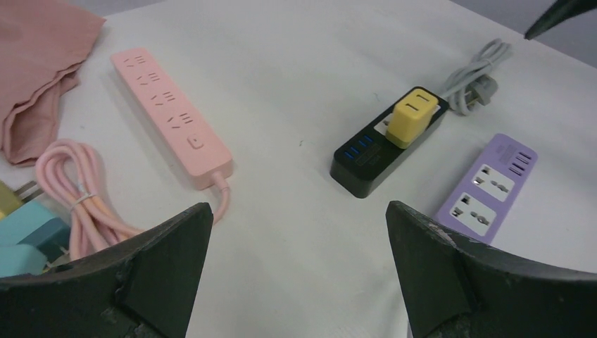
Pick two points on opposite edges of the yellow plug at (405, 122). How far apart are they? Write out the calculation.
Physical size ≈ 5.7 cm
Opposite edges: (393, 142), (427, 91)
Size in pixels = √((427 - 393)² + (142 - 91)²) = 61 px
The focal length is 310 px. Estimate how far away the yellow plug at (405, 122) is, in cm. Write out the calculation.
Distance from the camera = focal length · physical size / size in pixels = 310 · 5.7 / 61 = 29.0 cm
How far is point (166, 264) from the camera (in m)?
0.098
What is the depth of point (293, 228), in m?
0.283
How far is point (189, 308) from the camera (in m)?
0.120
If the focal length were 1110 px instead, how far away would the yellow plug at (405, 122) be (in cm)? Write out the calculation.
Distance from the camera = focal length · physical size / size in pixels = 1110 · 5.7 / 61 = 103.7 cm
